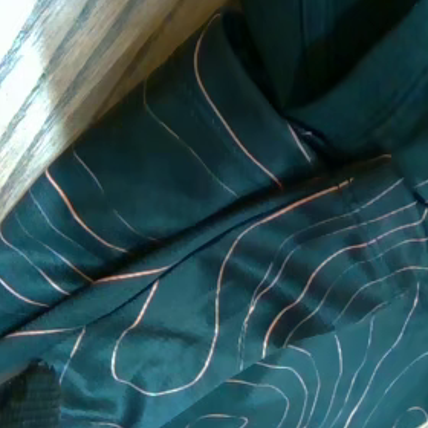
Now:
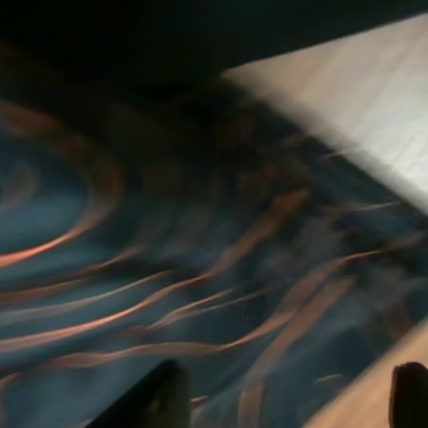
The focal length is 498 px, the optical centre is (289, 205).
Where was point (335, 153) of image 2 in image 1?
out of view
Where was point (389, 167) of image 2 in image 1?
out of view
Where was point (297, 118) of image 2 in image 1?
out of view
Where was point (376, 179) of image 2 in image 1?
out of view
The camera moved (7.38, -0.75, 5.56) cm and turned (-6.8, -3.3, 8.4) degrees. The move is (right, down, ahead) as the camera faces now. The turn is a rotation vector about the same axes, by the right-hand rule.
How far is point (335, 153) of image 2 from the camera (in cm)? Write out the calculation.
In image 1: out of view, so can't triangulate
Estimated depth ≈ 13.9 cm
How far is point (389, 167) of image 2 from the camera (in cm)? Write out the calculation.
In image 1: out of view, so can't triangulate
Estimated depth ≈ 14.5 cm
